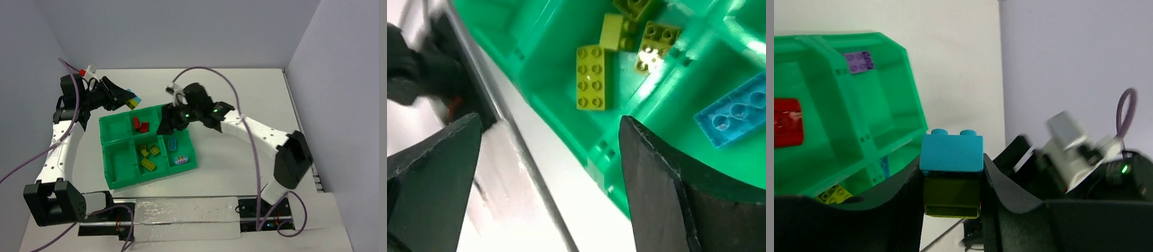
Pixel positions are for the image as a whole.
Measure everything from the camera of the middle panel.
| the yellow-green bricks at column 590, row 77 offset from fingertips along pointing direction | 14 cm |
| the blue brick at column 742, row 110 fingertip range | 19 cm |
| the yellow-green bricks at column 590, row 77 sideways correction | 3 cm right |
